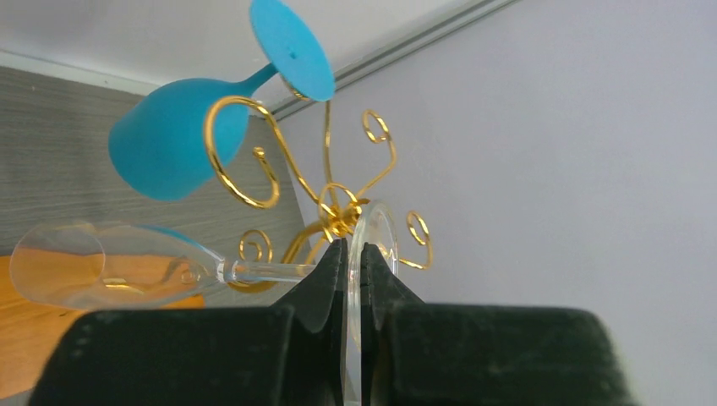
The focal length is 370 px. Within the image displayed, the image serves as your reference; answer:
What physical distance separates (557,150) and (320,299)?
642 millimetres

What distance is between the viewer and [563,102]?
1.988ft

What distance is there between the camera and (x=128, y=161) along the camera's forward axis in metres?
0.273

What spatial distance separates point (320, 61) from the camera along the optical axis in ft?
0.864

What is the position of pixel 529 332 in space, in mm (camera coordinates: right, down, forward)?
(16, 12, 33)

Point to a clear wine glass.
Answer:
(84,272)

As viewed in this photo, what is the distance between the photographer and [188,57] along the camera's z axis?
0.527 metres

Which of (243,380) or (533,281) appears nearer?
(243,380)

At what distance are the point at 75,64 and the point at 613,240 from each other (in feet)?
2.671

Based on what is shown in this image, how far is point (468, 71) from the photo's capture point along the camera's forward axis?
2.178 ft

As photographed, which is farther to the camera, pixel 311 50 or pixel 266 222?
pixel 266 222

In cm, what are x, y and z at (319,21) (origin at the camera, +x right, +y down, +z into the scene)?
(-5.9, -27.5, 54.8)

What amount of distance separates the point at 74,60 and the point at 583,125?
74.1 centimetres

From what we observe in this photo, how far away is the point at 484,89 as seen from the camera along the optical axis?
2.150 feet

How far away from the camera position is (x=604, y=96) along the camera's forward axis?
58.2 centimetres

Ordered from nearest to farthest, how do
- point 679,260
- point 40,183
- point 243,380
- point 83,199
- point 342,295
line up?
point 243,380
point 342,295
point 40,183
point 83,199
point 679,260

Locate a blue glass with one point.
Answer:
[165, 139]

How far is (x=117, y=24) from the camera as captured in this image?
41.9cm

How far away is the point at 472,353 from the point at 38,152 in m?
0.511
